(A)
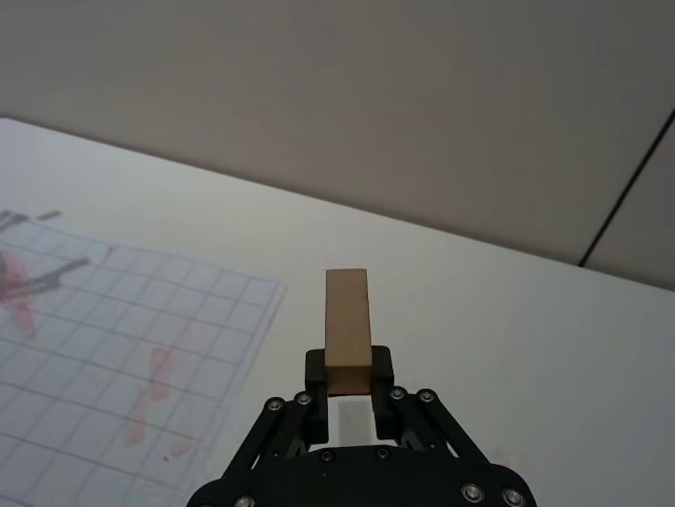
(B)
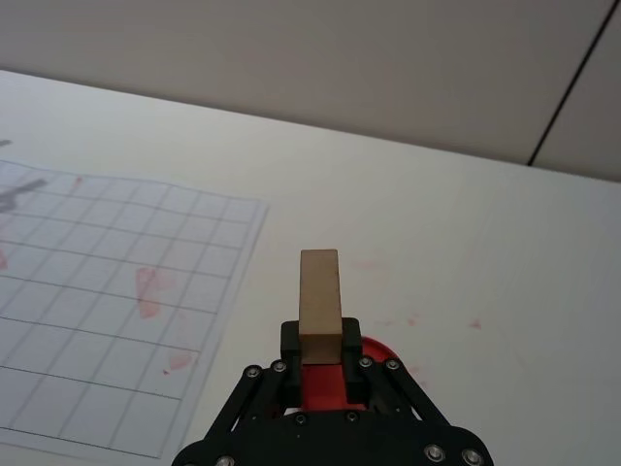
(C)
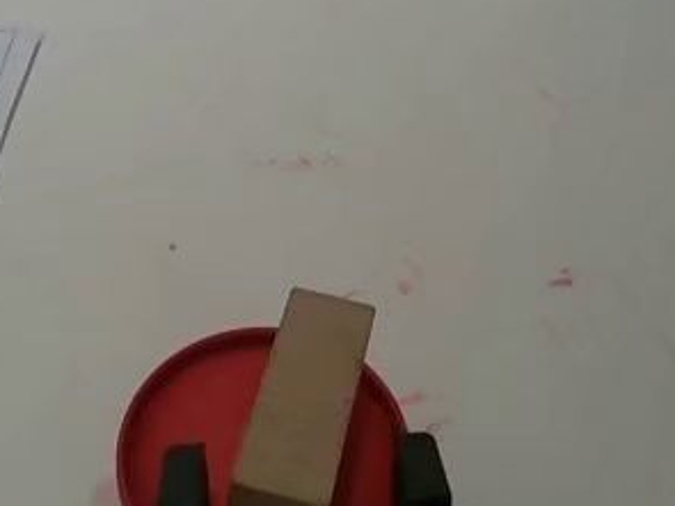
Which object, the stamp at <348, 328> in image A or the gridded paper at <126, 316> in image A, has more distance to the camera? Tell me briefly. The gridded paper is more distant.
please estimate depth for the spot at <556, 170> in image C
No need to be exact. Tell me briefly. 28cm, roughly.
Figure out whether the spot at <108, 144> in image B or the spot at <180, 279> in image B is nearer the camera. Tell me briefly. That would be the spot at <180, 279> in image B.
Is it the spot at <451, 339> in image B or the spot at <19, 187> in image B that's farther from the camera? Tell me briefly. The more distant is the spot at <19, 187> in image B.
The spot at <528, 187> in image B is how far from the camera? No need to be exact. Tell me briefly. About 36cm.
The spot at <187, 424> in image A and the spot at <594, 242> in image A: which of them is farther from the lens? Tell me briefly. The spot at <594, 242> in image A lies farther out.
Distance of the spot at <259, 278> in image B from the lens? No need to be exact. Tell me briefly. I'd estimate 28cm.
